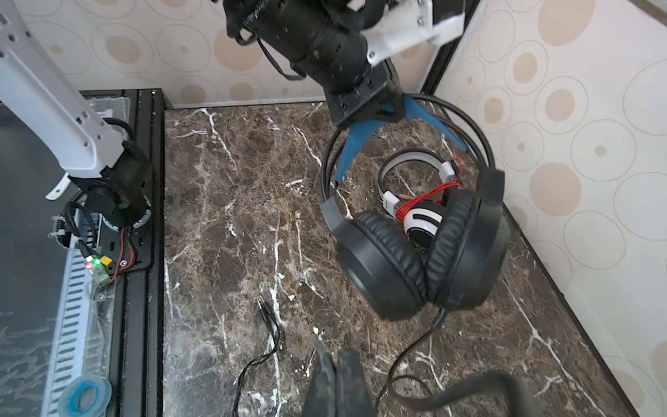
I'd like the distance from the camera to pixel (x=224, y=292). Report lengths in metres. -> about 0.506m
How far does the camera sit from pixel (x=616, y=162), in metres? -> about 0.527m
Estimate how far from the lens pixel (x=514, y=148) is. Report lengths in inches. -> about 27.8in
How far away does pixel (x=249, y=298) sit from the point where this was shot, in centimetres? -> about 50.8cm
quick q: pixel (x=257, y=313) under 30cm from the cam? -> no
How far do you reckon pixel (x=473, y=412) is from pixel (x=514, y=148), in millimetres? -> about 516mm
